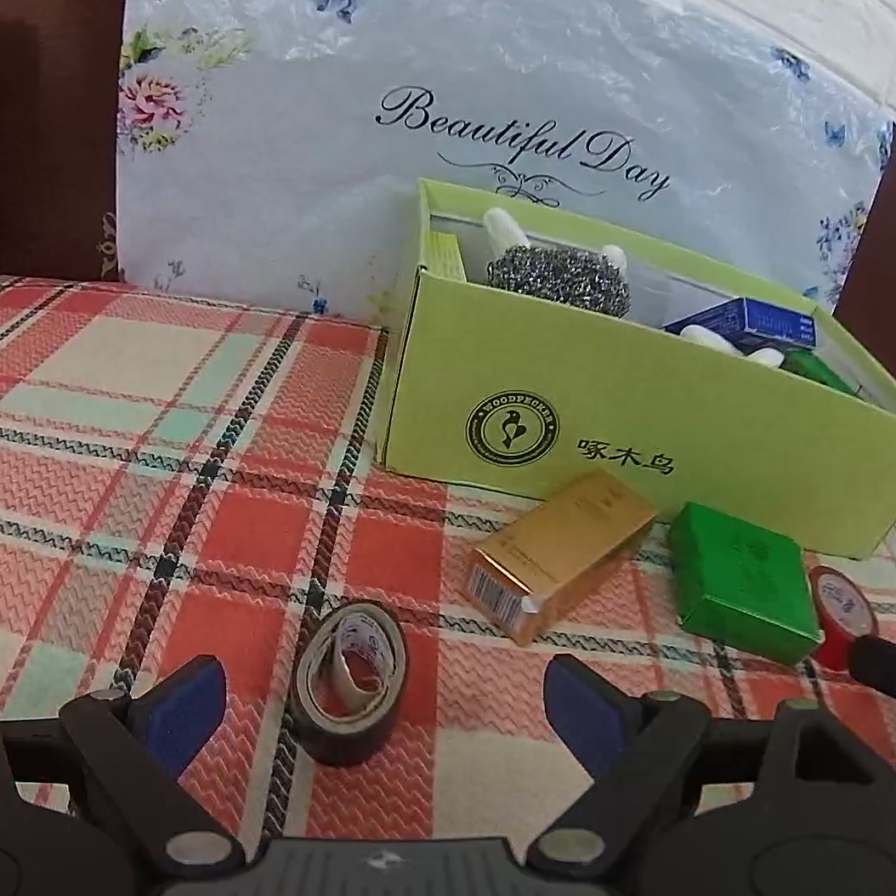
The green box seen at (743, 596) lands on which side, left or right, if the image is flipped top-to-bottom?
right
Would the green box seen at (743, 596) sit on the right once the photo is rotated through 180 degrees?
no
